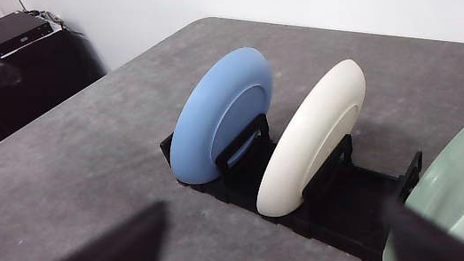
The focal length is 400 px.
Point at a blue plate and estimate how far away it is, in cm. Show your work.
Position in the image: (233, 92)
Opposite edges: (175, 174), (263, 56)
Span in pixels = √((263 - 175)² + (174 - 56)²) = 147 px
True span ≈ 18.3 cm
Depth = focal length × true span / span in pixels = 400 × 18.3 / 147 = 49.8 cm
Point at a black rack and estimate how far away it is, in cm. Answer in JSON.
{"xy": [340, 214], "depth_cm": 48.5}
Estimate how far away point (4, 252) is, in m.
0.565
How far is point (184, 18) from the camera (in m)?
1.202
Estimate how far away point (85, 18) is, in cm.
159.0
